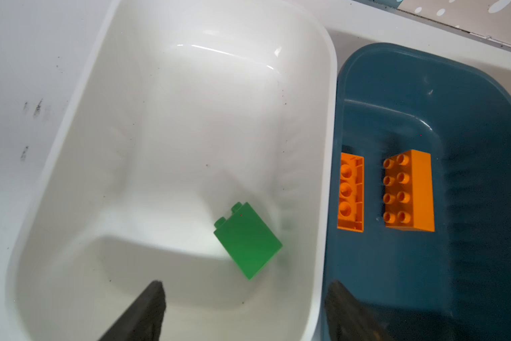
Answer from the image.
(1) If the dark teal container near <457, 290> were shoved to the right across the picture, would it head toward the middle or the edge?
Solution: the edge
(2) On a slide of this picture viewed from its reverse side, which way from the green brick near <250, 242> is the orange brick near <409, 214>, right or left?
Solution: left
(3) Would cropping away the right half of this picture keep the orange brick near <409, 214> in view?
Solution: no
